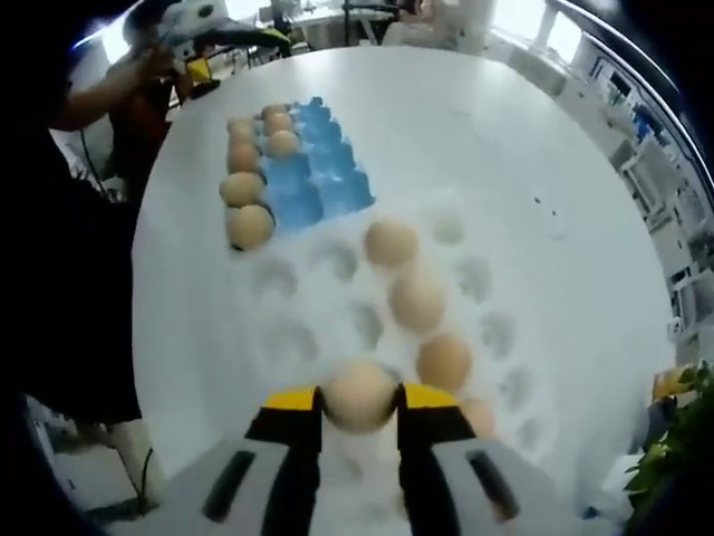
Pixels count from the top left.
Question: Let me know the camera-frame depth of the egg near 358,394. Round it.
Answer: Somewhere near 10 cm.

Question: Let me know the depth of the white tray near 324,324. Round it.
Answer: Somewhere near 17 cm.

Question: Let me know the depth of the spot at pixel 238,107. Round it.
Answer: Somewhere near 33 cm.

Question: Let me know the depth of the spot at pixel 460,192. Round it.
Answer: Somewhere near 24 cm.

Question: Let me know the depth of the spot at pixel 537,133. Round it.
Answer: Somewhere near 32 cm.

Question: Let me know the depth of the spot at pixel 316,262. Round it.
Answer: Somewhere near 18 cm.

